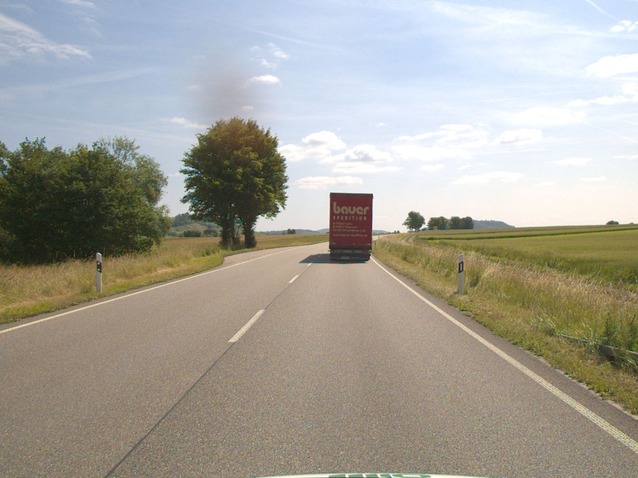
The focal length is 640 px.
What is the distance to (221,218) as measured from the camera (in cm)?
6610

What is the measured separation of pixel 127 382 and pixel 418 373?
126 inches

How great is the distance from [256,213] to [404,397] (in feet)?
213

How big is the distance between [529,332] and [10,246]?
56693 mm

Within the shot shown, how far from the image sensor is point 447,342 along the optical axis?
374 inches

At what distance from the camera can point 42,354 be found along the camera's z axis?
27.7 feet

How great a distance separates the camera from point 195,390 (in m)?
6.49

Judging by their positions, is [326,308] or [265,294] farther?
[265,294]

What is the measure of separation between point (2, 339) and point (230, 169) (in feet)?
182

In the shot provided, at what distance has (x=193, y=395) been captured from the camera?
622 cm

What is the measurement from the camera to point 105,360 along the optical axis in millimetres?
8087

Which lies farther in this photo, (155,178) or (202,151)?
(155,178)

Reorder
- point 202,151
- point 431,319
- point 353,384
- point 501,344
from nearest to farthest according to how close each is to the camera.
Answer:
1. point 353,384
2. point 501,344
3. point 431,319
4. point 202,151

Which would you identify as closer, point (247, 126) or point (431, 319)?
point (431, 319)

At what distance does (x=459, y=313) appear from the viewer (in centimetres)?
1326

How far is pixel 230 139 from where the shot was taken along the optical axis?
67555 mm

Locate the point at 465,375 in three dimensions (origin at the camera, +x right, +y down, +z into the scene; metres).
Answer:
(1.64, 1.46, 7.16)

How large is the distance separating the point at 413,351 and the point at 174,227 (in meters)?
73.2

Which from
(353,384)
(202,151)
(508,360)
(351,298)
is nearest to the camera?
(353,384)

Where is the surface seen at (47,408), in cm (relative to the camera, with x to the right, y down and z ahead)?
(-241, 144, 583)

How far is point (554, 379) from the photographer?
702cm

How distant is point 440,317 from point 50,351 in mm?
7072

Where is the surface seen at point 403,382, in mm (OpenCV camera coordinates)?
(903, 1458, 6831)
